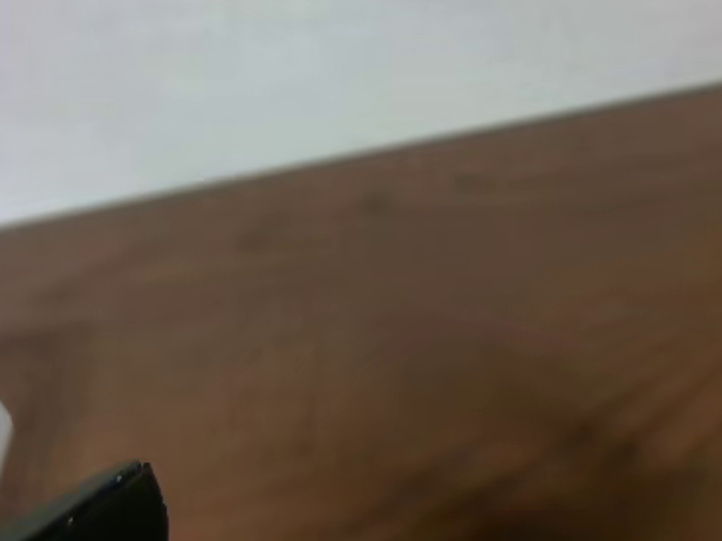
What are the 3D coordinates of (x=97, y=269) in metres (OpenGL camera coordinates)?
(-0.185, 0.000, -0.481)

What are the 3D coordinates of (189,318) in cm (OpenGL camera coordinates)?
(-10.7, -3.1, -42.4)

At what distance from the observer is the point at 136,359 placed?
1.324 ft

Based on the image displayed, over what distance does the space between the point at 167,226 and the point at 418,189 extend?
0.637 ft

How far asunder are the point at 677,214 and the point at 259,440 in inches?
12.44

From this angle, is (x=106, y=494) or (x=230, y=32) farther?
(x=230, y=32)

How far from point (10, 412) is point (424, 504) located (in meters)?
0.246

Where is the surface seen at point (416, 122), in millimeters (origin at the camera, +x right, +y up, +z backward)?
(50, 127, -548)

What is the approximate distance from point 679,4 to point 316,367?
44.0cm

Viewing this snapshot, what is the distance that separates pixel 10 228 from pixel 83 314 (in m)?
0.147

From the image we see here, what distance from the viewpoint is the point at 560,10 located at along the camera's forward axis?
508mm

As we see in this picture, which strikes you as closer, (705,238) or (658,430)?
(658,430)

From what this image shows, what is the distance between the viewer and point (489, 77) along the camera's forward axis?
0.533 meters

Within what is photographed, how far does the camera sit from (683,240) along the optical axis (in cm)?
40.4

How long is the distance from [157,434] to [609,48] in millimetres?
466

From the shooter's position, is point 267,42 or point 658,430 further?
point 267,42

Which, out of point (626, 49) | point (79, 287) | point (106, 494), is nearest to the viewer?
point (106, 494)

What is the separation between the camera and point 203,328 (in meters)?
0.415

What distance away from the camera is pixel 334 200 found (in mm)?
504

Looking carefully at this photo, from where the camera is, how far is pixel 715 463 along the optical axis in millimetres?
280

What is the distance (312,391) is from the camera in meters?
0.360

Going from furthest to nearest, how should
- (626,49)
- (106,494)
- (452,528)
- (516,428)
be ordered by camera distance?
(626,49) > (516,428) > (452,528) > (106,494)

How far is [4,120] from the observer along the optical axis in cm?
48.6
